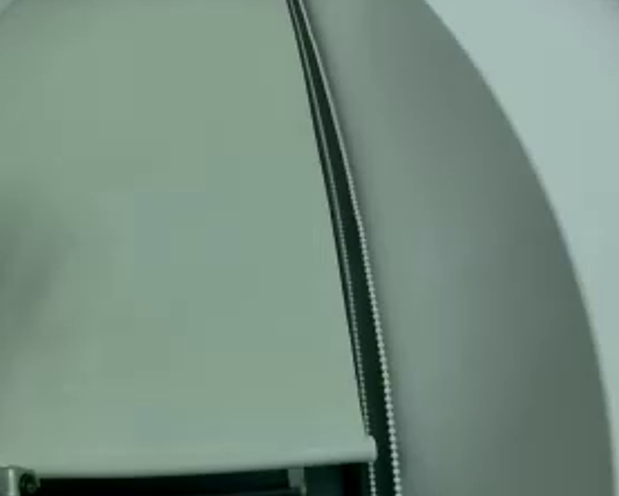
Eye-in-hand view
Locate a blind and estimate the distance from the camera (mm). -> (144,224), 377mm
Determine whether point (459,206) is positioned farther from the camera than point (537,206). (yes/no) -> yes
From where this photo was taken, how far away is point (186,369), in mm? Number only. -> 293
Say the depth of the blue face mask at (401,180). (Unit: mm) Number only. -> no blue face mask in view
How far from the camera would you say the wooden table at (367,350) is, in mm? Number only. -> not found
